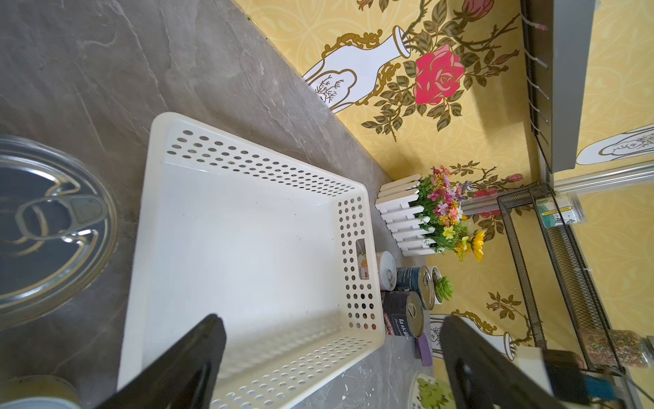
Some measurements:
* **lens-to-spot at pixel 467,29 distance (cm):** 42.1
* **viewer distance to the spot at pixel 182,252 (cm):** 25.2
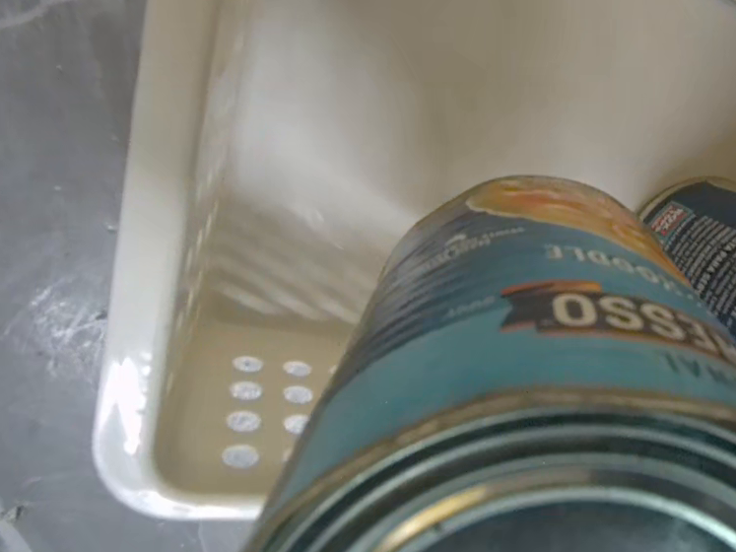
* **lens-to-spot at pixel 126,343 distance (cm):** 16.1
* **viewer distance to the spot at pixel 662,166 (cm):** 24.7
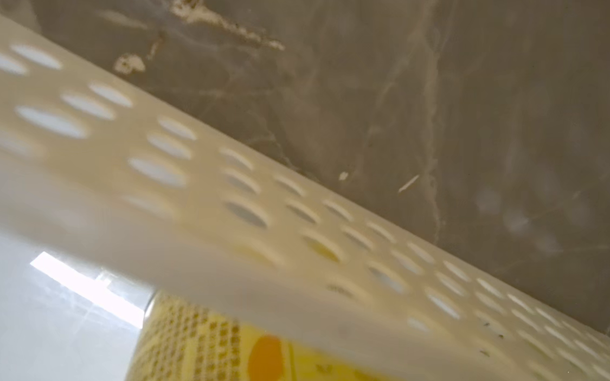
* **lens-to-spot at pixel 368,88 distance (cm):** 11.1
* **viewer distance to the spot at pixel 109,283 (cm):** 11.3
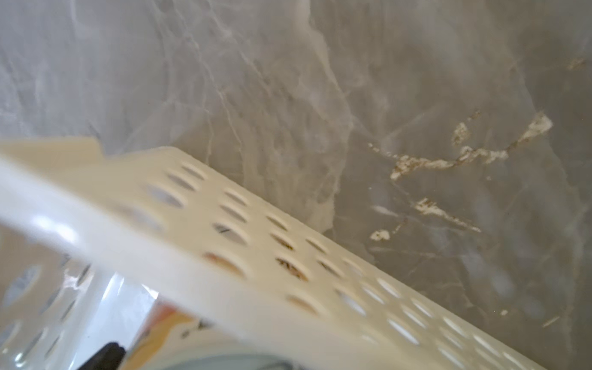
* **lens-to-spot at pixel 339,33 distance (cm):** 10.4
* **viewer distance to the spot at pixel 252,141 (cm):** 10.6
